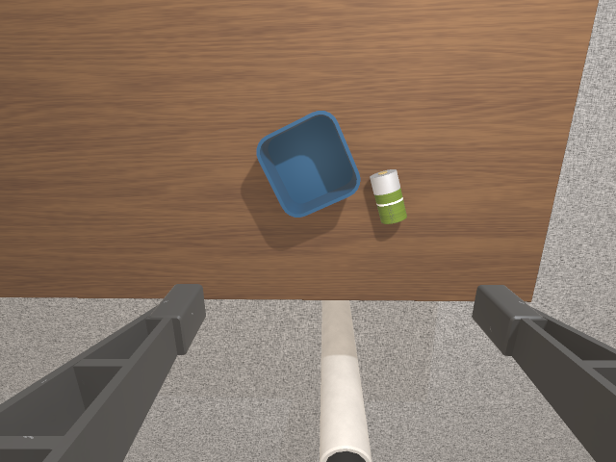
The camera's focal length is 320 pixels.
From what the wrist cam shows, up or down to be dead-on pixel (194, 30)? -> up
Which is closer to the gripper's jaws: pixel (323, 292), or the battery? -> battery
State the gripper-frame displacement from the fingertips to the bin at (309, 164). Answer in m. Leave out the unit. Use signs: + is right and up and forward. -> (-0.009, 0.005, 0.324)
Given the gripper's current pointing direction, how far ahead of the fingertips is pixel (273, 218)? Answer in m. Leave out the unit. -> 0.329
